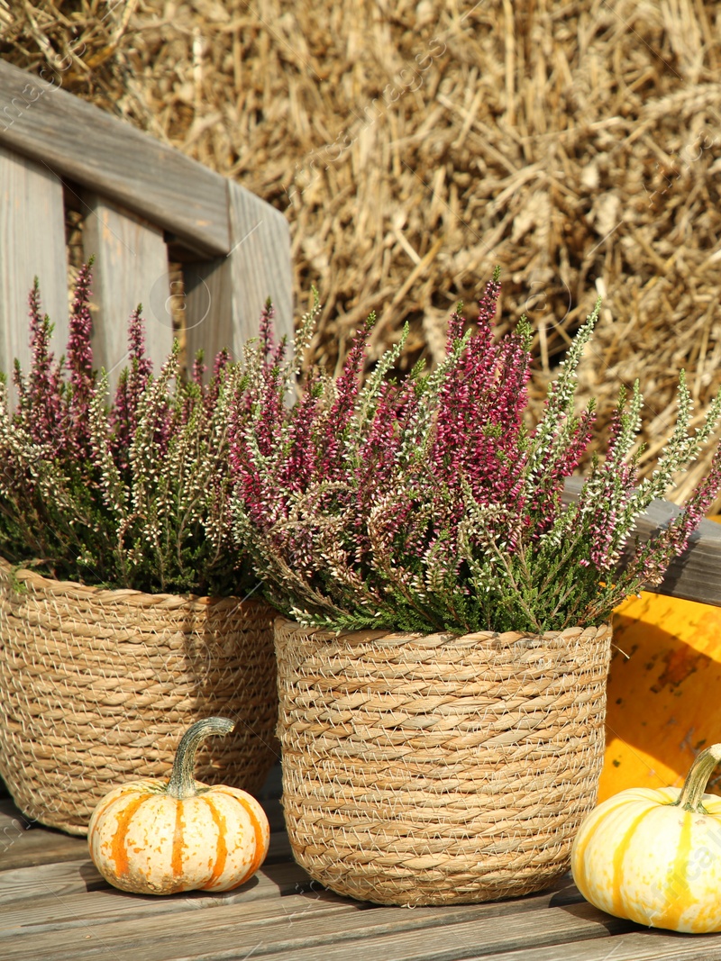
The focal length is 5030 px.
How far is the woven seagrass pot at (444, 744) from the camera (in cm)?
278.6
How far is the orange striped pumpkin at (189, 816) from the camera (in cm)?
281.3
